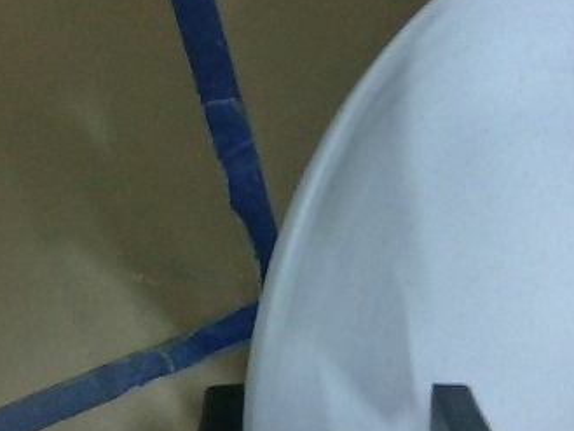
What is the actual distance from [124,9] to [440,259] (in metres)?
0.091

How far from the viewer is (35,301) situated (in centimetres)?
18.9

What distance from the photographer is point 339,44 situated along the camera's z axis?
0.198 metres

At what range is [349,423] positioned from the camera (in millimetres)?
174

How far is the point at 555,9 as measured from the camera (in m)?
0.172

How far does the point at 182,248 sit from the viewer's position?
0.198 meters

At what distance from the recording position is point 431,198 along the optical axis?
180 mm

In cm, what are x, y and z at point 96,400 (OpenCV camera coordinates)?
(-4.7, 4.5, 20.2)

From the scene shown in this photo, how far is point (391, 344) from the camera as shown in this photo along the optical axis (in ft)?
0.594

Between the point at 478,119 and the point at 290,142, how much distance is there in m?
0.047

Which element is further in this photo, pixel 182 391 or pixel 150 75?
pixel 182 391

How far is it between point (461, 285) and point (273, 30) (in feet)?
0.245

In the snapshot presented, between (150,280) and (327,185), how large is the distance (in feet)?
0.220

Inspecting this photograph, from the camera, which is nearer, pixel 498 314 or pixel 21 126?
pixel 21 126

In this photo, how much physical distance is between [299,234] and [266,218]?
0.066 meters

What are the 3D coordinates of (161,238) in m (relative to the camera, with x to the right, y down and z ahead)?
(-0.030, 0.005, 0.196)

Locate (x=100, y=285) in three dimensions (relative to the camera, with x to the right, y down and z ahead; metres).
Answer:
(-0.044, 0.016, 0.193)

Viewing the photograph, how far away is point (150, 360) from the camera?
205 mm

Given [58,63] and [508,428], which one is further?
[508,428]

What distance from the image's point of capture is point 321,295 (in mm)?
163
